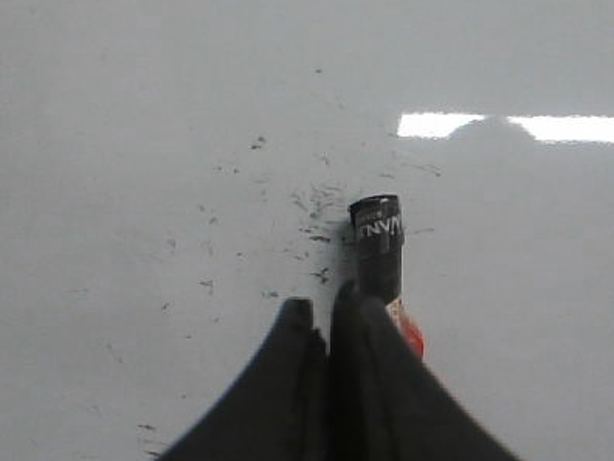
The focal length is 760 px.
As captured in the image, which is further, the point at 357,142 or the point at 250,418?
the point at 357,142

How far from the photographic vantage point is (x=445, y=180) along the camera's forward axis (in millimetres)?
334

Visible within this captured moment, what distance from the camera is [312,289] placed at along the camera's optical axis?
340 millimetres

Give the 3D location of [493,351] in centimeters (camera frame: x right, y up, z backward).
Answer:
(8.3, -5.3, -33.8)

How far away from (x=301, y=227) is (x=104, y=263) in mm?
89

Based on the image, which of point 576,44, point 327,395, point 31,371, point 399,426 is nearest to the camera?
point 399,426

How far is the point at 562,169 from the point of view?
1.086 ft

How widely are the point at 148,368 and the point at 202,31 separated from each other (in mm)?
151

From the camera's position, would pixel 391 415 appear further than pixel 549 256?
No

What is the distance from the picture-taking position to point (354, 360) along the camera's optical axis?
0.10 m

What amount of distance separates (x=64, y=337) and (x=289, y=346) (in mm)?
262

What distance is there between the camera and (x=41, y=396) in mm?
349

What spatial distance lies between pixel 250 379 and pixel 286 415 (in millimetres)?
12

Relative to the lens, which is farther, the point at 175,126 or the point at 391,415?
the point at 175,126

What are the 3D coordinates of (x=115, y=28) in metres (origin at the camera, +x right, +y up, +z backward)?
(-0.085, 0.089, -0.336)

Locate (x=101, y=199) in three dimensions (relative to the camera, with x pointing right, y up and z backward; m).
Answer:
(-0.091, 0.014, -0.342)

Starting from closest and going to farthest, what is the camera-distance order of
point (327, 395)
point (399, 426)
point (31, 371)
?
point (399, 426)
point (327, 395)
point (31, 371)

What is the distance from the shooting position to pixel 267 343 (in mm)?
110

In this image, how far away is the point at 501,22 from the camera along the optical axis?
1.071ft

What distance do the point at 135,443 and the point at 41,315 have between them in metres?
0.07

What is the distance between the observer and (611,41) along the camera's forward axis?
0.33 metres

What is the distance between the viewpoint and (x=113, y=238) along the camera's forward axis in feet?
1.12

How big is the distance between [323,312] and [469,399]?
0.246 feet
